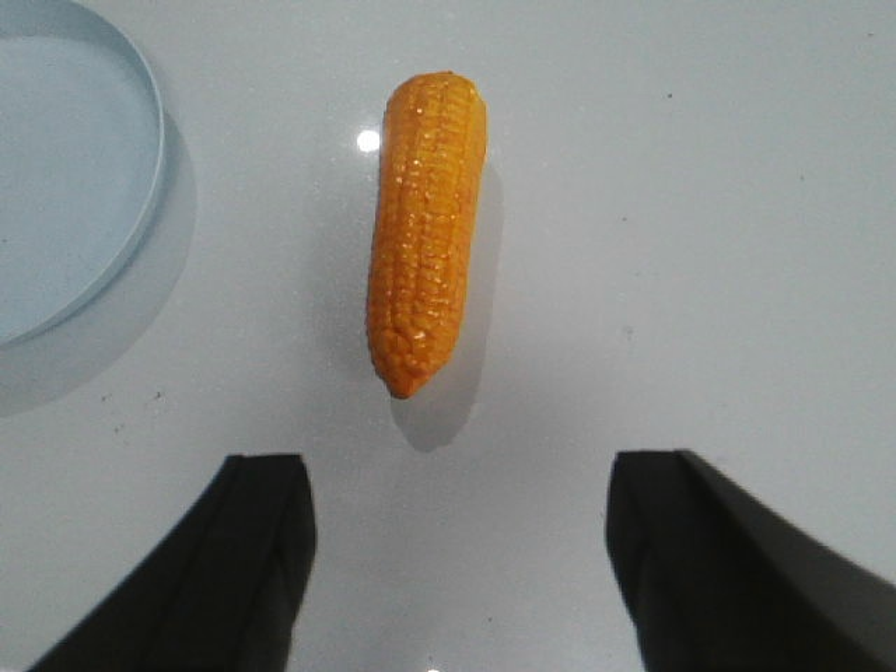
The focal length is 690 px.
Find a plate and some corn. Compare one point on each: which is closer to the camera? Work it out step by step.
Plate: at (81, 119), depth ≈ 33.6 cm
Corn: at (434, 122), depth ≈ 27.4 cm
Compare the depths: 27.4 < 33.6
Closer to the camera: corn
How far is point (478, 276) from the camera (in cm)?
30.1
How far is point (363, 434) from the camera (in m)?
0.283
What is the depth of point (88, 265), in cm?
31.2
